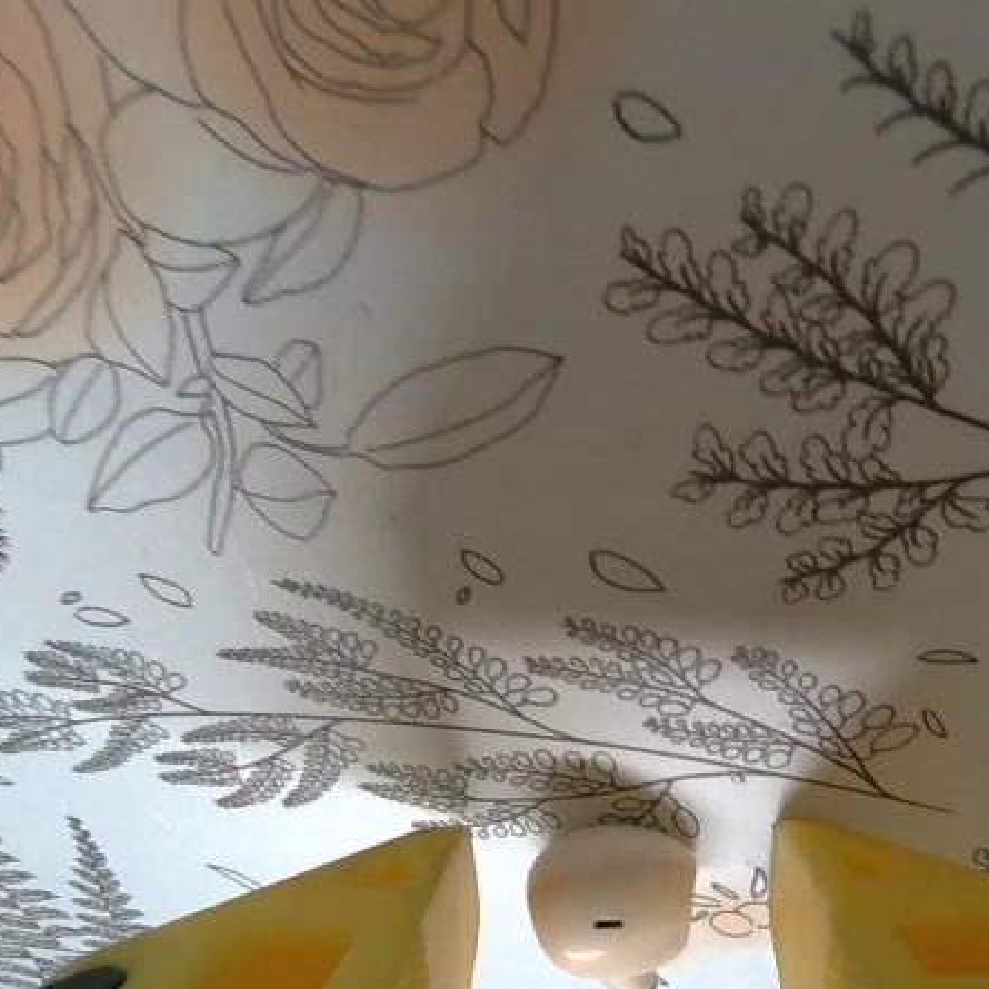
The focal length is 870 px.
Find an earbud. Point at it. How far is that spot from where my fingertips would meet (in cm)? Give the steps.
Where the fingertips would meet: pixel (624, 863), depth: about 9.3 cm
Earbud: pixel (610, 887), depth: about 9.2 cm
Forward = object depth - fingertip depth = 9.2 - 9.3 = -0.1 cm
Right of the fingertips: about -0.2 cm
Down from the fingertips: about 0.2 cm
Distance = sqrt(forward^2 + right^2 + down^2) = sqrt((-0.1)^2 + (-0.2)^2 + 0.2^2) = 0.3 cm
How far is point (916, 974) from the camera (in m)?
0.061
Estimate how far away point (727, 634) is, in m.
0.079
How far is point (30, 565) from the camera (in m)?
0.089
